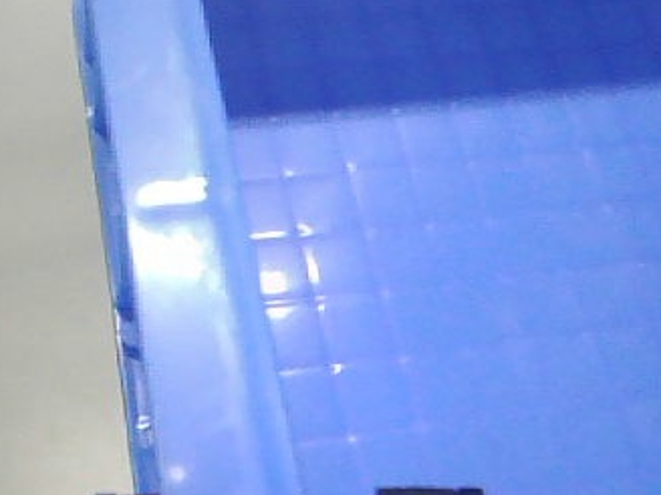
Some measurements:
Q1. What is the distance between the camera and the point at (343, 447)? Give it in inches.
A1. around 10.6 in

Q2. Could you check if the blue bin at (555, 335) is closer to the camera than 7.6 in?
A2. no

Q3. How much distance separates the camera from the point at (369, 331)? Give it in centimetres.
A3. around 29.2 cm

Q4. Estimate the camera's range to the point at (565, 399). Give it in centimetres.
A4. around 29.1 cm

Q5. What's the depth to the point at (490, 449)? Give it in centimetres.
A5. around 27.7 cm

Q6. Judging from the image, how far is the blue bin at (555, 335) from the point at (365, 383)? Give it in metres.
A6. around 0.061 m

